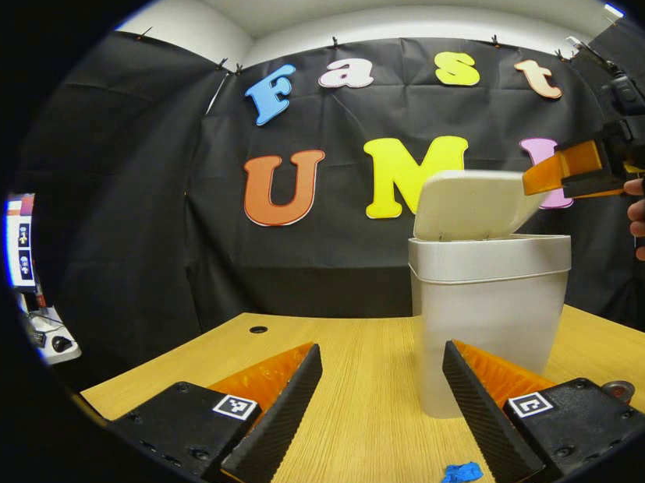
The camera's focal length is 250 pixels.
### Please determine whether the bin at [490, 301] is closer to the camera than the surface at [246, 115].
yes

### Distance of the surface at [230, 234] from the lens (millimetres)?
820mm

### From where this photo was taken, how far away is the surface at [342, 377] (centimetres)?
38.5cm

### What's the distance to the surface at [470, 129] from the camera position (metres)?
0.647m

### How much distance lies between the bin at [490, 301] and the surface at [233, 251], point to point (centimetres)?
77.6cm

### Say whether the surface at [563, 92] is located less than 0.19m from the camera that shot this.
no

